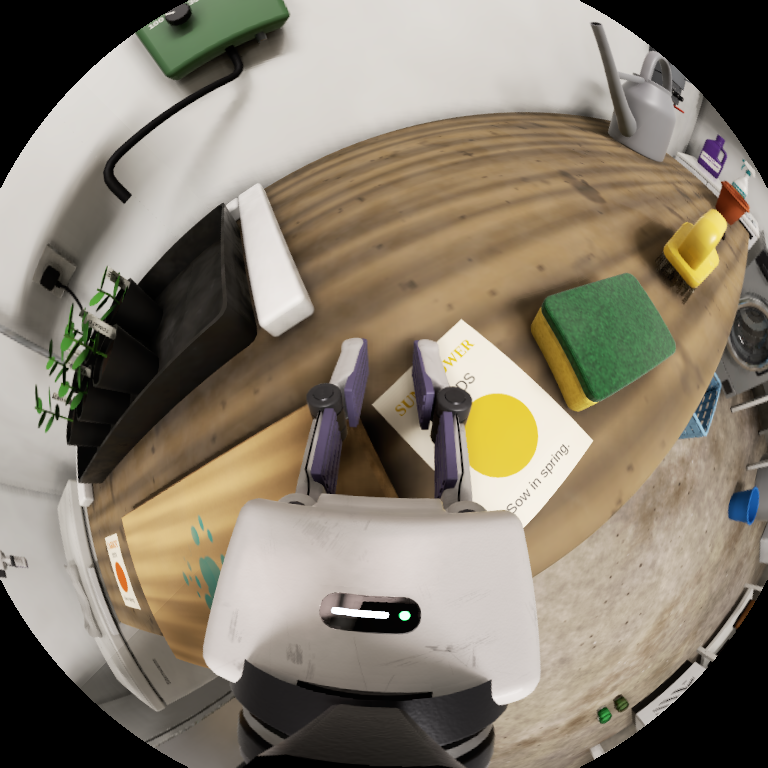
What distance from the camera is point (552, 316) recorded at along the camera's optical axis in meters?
0.116

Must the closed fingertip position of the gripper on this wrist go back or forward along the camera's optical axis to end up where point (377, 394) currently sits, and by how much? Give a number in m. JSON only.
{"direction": "forward", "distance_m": 0.023}

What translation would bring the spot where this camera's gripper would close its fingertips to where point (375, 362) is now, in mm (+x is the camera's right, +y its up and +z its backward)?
(-9, 8, -29)

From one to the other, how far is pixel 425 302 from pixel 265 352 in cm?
12.8

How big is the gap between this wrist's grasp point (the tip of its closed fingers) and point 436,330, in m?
0.050

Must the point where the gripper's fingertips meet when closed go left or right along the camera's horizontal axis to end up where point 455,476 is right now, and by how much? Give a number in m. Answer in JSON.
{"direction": "right", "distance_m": 0.018}

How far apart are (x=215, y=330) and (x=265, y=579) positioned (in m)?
0.175

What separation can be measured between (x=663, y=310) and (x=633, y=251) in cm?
6.9

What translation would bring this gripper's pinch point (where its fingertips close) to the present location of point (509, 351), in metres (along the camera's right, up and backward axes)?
(0.075, 0.014, -0.012)

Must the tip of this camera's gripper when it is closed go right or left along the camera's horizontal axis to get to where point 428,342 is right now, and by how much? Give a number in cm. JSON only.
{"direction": "right", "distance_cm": 2.0}

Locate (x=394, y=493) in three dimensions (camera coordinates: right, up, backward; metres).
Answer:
(0.006, -0.060, -0.133)

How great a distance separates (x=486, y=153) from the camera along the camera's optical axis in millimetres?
226

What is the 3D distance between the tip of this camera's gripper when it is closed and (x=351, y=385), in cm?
3.3

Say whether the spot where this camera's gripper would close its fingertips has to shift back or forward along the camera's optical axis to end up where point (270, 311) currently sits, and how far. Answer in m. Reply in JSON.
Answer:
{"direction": "forward", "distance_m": 0.032}

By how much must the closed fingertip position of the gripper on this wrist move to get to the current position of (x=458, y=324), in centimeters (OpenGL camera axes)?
(4.5, 3.2, -2.5)

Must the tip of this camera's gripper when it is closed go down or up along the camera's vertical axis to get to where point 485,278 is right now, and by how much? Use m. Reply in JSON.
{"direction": "up", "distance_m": 0.070}

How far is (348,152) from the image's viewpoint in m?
0.290

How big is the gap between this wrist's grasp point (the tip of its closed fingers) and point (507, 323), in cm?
8.6

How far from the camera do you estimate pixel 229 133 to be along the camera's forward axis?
197 mm

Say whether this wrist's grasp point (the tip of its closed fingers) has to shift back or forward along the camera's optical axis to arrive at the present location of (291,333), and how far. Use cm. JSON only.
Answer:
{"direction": "forward", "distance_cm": 5.3}
